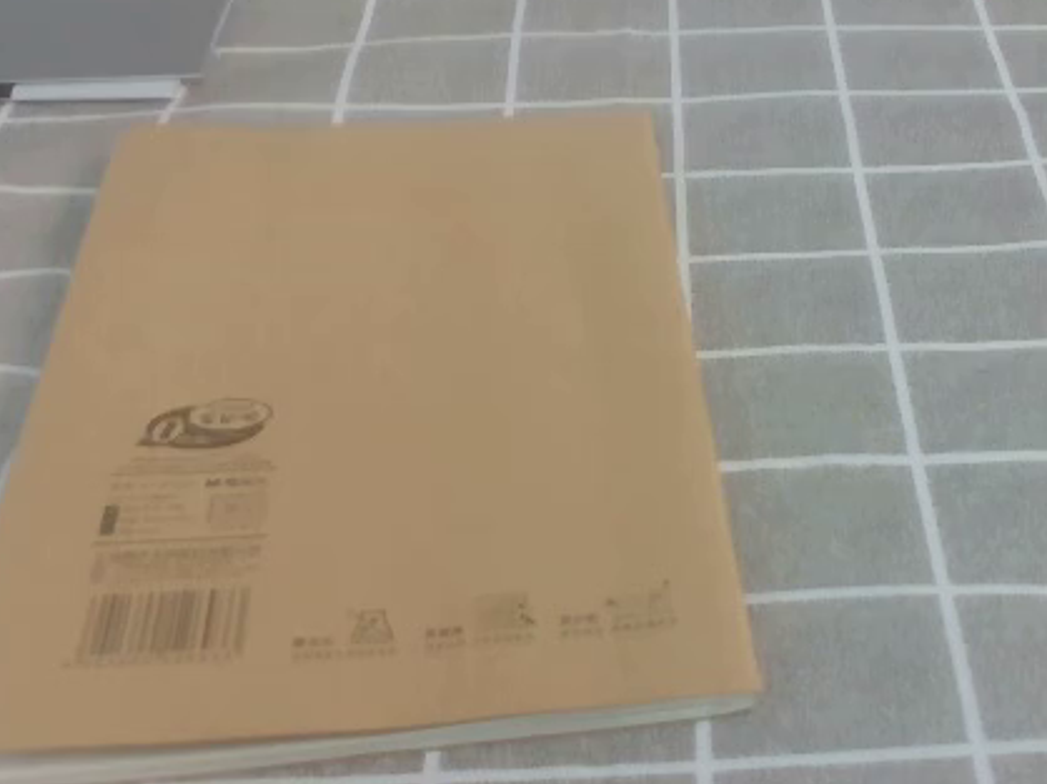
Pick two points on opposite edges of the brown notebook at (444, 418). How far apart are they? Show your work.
Real size ≈ 15.4 cm
Edge pixels: (10, 468), (702, 390)
Apparent size = √((702 − 10)² + (468 − 390)²) = 696 px
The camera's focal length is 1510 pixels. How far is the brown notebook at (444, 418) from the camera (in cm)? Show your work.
Distance from the camera = focal length × real size / apparent size = 1510 × 15.4 / 696 = 33.4 cm
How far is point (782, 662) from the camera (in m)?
0.30
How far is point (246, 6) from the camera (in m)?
0.51
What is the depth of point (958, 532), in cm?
32.3
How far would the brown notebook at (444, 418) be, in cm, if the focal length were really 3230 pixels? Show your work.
Distance from the camera = focal length × real size / apparent size = 3230 × 15.4 / 696 = 71.5 cm
